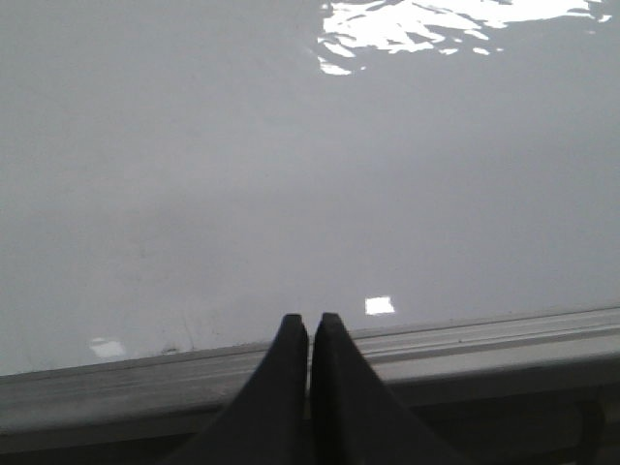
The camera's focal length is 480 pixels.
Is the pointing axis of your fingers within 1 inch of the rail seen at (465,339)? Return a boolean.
False
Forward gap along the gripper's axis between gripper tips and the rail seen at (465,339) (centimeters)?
4 centimeters
